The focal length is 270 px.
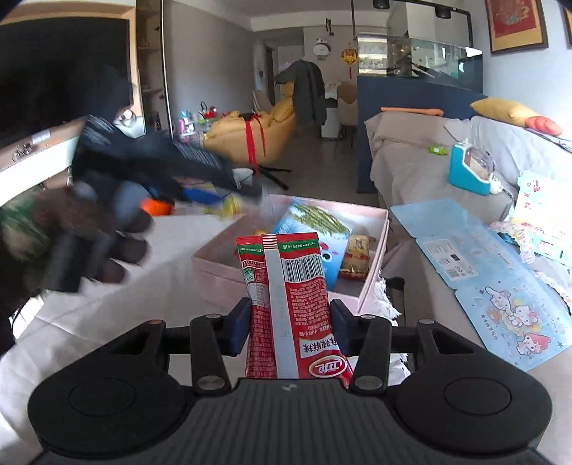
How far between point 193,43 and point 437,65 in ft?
9.896

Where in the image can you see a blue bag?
(315, 229)

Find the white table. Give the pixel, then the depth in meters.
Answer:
(107,322), 0.284 meters

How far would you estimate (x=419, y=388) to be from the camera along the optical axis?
49 millimetres

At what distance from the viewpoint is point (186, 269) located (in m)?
0.386

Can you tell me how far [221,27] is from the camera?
10.819 ft

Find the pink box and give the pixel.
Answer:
[376,265]

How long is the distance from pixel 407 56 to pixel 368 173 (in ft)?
3.269

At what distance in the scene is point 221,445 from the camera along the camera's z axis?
0.036 meters

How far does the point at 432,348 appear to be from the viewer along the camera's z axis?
6.6cm

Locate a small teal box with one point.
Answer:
(465, 172)

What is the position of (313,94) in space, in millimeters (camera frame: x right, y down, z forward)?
(195, -992, 1736)

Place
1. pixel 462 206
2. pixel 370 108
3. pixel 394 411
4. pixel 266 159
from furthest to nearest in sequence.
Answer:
pixel 266 159 → pixel 370 108 → pixel 462 206 → pixel 394 411

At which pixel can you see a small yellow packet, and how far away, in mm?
(358,258), 338 mm

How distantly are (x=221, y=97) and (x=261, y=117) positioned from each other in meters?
2.500

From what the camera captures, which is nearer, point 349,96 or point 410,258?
point 410,258

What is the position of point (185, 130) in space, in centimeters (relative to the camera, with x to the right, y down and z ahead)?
(-129.5, -131.8, 311.1)

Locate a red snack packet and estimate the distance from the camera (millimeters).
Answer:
(286, 293), 119 millimeters

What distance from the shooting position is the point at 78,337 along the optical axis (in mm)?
255

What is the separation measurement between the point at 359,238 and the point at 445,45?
6.689 ft

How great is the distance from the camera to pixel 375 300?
0.299m

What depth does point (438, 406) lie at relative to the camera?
0.136ft

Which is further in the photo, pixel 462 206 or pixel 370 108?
pixel 370 108
